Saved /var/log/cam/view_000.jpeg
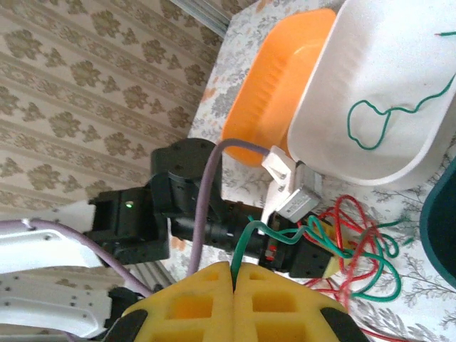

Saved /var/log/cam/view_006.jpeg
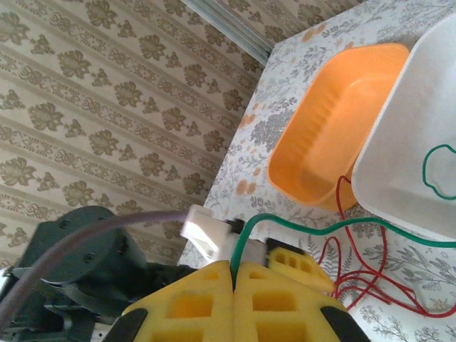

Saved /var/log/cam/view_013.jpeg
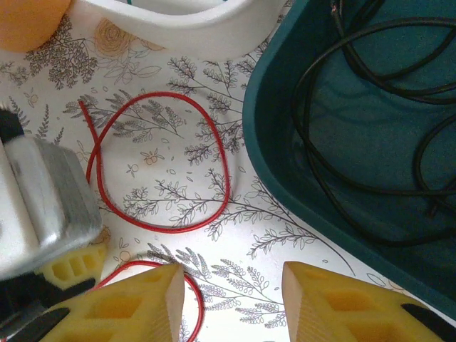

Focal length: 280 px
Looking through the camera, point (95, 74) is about 224 mm away.
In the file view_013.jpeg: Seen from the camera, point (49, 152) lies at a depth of 97 mm.
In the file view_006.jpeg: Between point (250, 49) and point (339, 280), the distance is 721 mm.
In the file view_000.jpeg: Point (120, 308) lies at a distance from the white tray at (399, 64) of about 563 mm.
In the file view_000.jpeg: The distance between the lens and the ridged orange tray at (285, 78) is 502 mm.
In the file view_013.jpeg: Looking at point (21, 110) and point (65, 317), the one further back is point (21, 110).
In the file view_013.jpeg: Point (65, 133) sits 225 mm from the camera.
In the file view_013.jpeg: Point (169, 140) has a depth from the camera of 201 mm.
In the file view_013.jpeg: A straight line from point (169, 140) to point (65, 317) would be 151 mm long.
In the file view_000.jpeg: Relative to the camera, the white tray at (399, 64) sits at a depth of 329 mm.
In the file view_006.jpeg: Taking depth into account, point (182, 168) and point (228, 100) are 250 mm apart.
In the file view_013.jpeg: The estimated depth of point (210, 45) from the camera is 164 mm.
